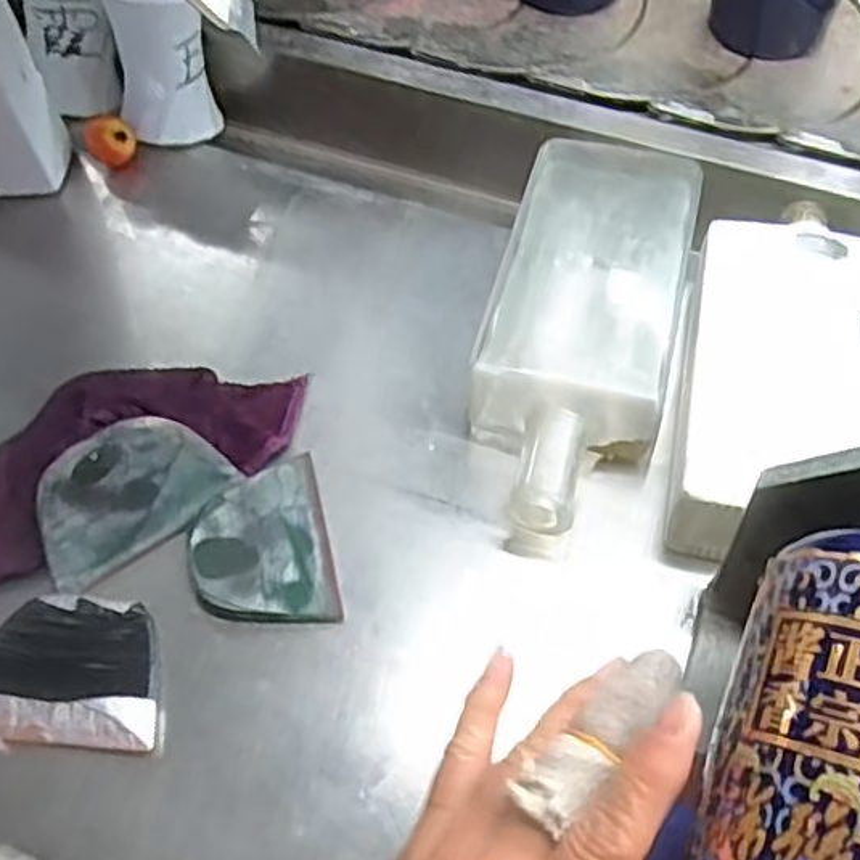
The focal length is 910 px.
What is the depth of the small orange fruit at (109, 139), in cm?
54.3
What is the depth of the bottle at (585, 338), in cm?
44.6
